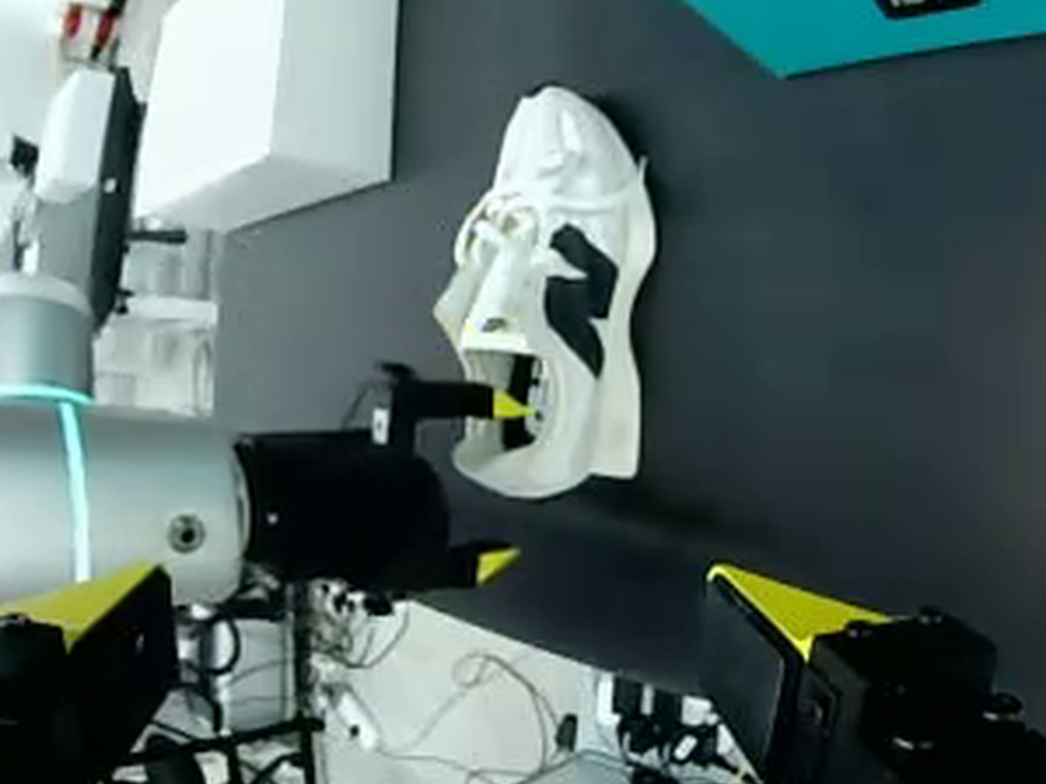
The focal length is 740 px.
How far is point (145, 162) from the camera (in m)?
0.927
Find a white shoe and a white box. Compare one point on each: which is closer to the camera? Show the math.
White shoe: pixel (557, 246), depth ≈ 46.9 cm
White box: pixel (278, 50), depth ≈ 64.4 cm
Depths: 46.9 < 64.4
Closer: white shoe
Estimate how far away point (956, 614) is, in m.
0.316
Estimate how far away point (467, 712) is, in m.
1.620
